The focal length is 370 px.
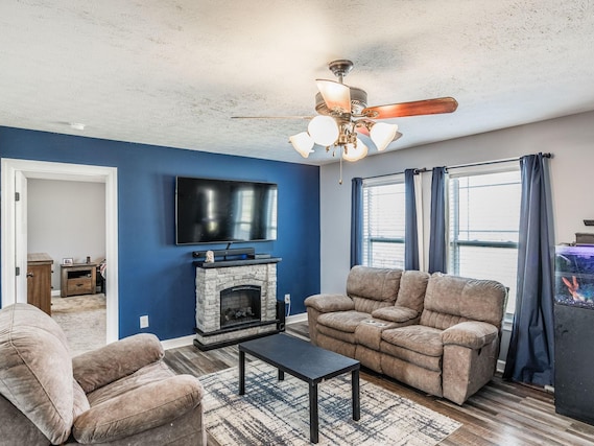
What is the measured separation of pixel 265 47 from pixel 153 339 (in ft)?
7.22

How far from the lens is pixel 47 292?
19.6ft

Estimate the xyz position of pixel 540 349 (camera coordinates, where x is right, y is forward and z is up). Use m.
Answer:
(2.20, 3.31, -1.14)

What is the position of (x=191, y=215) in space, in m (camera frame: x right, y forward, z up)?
(-1.30, 4.67, 0.09)

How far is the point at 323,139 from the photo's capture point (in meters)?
2.07

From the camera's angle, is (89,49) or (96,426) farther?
(89,49)

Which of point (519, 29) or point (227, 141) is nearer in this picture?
point (519, 29)

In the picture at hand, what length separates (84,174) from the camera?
4.15 m

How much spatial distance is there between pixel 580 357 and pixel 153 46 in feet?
11.8

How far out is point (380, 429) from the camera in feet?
8.79

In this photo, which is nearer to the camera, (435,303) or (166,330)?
(435,303)

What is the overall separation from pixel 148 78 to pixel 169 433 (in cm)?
213

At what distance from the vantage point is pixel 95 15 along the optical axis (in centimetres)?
173

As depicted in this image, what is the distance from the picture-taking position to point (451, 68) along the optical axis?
230 cm

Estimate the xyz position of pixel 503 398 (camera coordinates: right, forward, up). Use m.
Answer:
(1.77, 3.14, -1.50)

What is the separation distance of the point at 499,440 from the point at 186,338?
11.7ft

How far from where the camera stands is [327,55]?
2120 millimetres

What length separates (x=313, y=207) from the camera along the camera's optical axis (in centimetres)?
600

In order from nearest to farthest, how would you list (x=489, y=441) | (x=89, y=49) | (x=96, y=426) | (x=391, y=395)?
(x=96, y=426) → (x=89, y=49) → (x=489, y=441) → (x=391, y=395)

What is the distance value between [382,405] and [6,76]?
3583 mm

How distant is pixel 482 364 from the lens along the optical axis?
10.3ft

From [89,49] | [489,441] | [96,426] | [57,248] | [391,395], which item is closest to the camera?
[96,426]

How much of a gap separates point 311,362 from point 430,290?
1.68m
